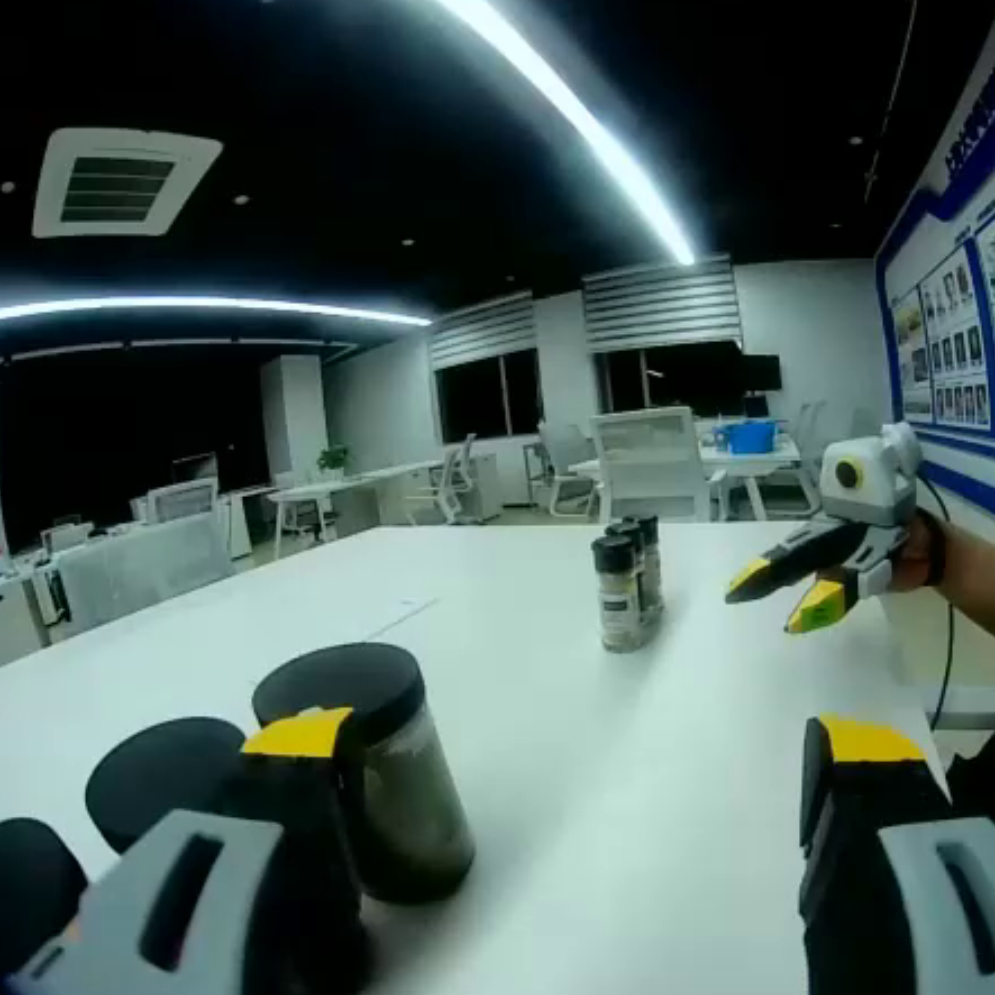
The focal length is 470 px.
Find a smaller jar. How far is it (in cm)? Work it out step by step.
Location: (614, 558)
Edges: (612, 535), (623, 649)
Size in the image = √((623 − 612)² + (649 − 535)²) = 115 px
True size ≈ 11.1 cm
Distance from the camera = focal length × true size / size in the image = 470 × 11.1 / 115 = 45.4 cm
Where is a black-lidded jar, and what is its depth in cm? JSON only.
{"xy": [409, 841], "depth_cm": 16.8}
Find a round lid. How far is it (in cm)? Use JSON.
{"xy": [369, 677], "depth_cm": 18.8}
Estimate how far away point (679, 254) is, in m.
3.762
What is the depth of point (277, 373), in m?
4.836
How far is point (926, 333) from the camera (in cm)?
213.8
